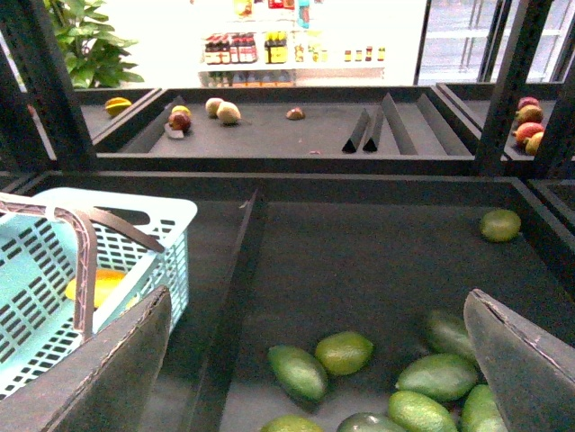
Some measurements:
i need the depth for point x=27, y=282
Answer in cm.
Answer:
Roughly 55.2cm.
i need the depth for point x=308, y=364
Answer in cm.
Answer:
Roughly 47.8cm.
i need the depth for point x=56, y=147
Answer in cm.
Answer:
Roughly 90.8cm.
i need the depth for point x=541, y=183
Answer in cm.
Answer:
Roughly 83.5cm.
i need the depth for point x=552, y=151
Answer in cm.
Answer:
Roughly 82.8cm.
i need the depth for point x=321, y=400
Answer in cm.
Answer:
Roughly 47.2cm.
